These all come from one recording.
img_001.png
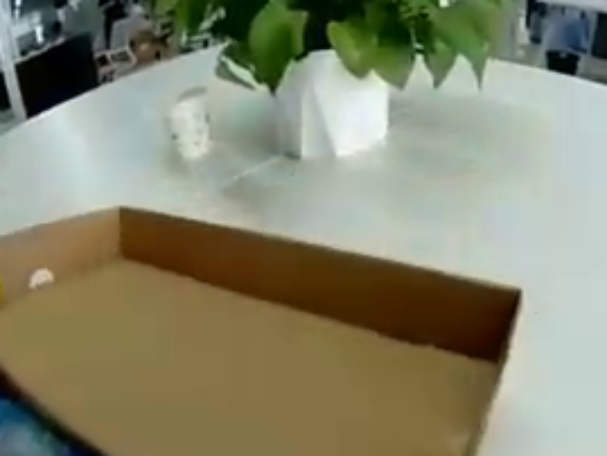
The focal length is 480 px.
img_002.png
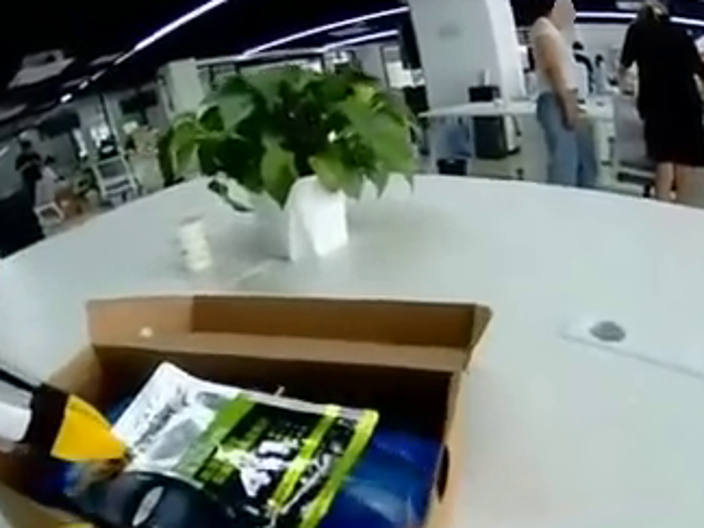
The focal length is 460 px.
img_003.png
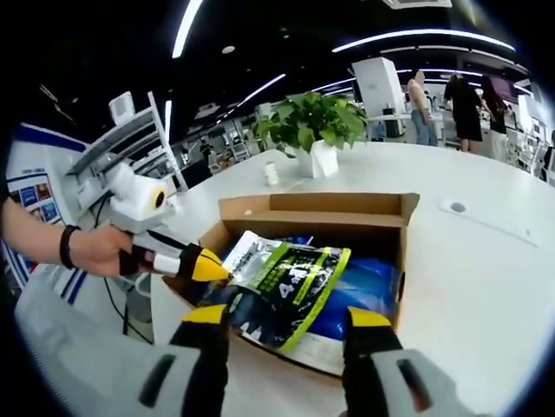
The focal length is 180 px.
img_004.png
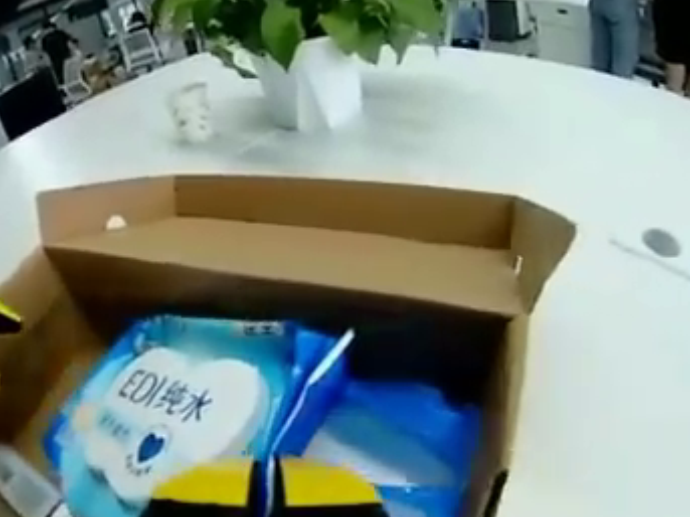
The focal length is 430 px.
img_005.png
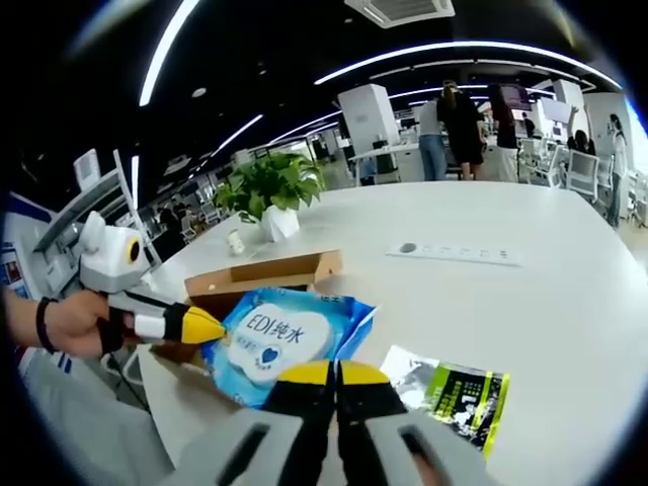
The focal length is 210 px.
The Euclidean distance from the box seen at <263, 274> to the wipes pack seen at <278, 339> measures 35.6 cm.
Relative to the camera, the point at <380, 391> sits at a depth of 7.5 cm.
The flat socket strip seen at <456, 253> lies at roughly 37.8 cm from the camera.
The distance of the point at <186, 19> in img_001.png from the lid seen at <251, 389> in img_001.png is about 41.4 cm.
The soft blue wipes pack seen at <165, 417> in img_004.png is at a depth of 14.6 cm.
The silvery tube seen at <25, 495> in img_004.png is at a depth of 15.0 cm.
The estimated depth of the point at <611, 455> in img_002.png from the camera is 27.2 cm.
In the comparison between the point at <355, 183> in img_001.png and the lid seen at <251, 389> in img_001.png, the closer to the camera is the lid seen at <251, 389> in img_001.png.
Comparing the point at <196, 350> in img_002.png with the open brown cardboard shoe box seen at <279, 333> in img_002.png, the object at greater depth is the open brown cardboard shoe box seen at <279, 333> in img_002.png.
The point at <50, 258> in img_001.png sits 29.5 cm from the camera.
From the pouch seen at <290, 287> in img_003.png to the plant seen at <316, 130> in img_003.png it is 46.9 cm.
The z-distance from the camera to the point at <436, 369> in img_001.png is 20.2 cm.
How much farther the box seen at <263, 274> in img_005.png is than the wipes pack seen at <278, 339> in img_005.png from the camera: 33.4 cm.
